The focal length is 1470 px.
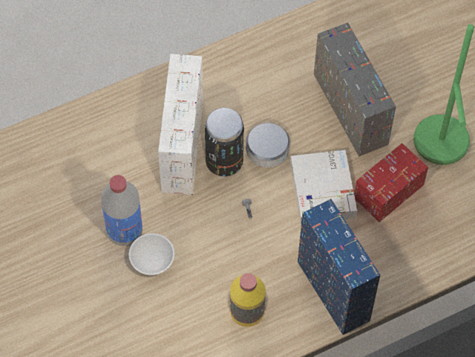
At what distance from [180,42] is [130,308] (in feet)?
3.862

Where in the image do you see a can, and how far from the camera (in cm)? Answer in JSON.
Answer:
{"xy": [267, 144], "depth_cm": 283.9}

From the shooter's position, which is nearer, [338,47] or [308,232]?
[308,232]

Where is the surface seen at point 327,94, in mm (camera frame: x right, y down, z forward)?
(178, -165, 2914)

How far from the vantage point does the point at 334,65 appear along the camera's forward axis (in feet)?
9.186

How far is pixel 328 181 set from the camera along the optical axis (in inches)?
110.52

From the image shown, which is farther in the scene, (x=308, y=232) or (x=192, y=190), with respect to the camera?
(x=192, y=190)

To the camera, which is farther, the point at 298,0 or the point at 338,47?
the point at 298,0

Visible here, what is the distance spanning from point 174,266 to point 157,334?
138mm

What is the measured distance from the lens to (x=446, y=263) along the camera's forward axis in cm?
276.1

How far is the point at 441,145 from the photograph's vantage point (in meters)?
2.865

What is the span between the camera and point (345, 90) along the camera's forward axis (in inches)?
109.83

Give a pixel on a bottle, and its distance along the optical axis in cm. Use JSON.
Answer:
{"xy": [122, 211], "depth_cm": 265.5}

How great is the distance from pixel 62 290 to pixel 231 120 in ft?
1.454

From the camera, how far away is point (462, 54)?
2.602 meters

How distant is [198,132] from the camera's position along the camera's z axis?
2851 millimetres

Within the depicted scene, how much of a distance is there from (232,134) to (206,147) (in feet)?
0.275

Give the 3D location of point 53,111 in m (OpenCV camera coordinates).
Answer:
(-0.363, -0.133, 2.912)

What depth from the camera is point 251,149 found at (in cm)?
283.3
